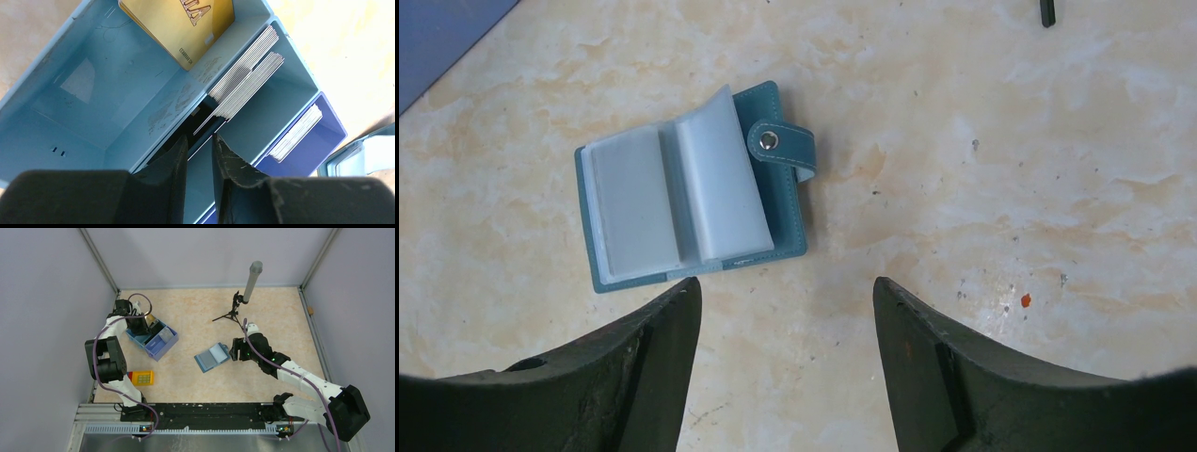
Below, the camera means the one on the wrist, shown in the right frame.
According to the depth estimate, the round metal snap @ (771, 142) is 8.3 inches from the camera.
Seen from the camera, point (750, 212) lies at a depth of 8.9 inches.
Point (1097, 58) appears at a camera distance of 8.3 inches.
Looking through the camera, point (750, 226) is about 9.0 inches away.
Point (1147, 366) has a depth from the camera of 7.9 inches.
